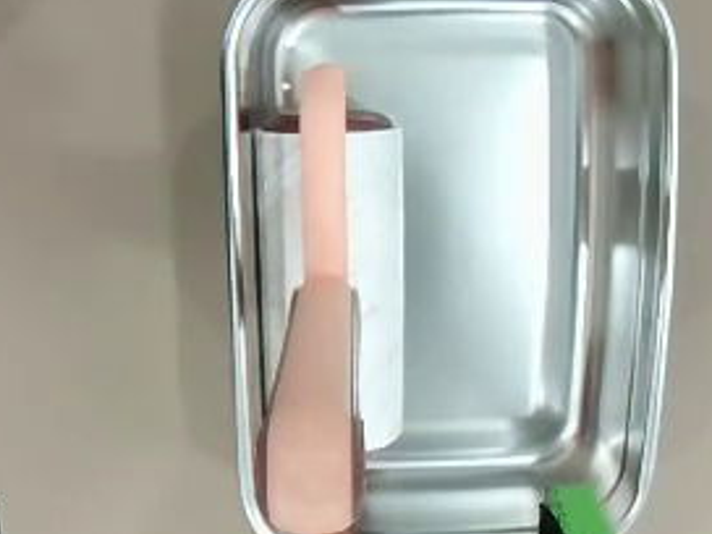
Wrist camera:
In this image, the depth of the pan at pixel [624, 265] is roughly 0.297 m.
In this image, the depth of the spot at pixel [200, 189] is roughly 0.315 m.
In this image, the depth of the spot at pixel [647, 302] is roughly 0.278 m.
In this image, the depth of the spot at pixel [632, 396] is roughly 0.291 m.
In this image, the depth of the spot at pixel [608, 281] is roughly 0.310 m.
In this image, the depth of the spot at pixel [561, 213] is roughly 0.319 m.
